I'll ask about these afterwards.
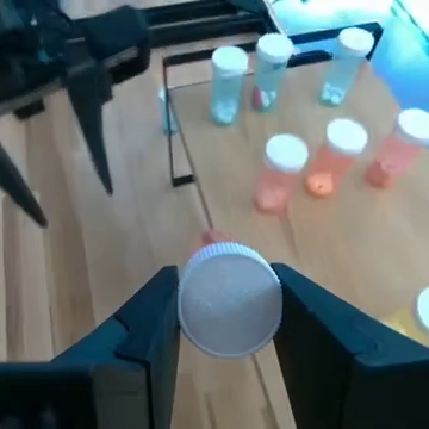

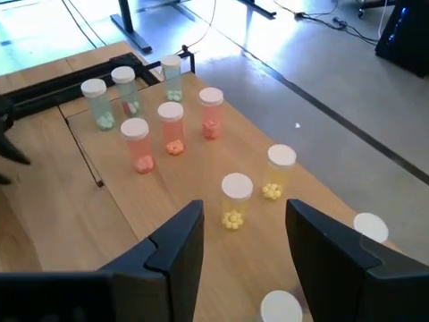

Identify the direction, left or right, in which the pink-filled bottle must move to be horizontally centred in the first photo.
Left

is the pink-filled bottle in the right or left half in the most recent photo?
Left

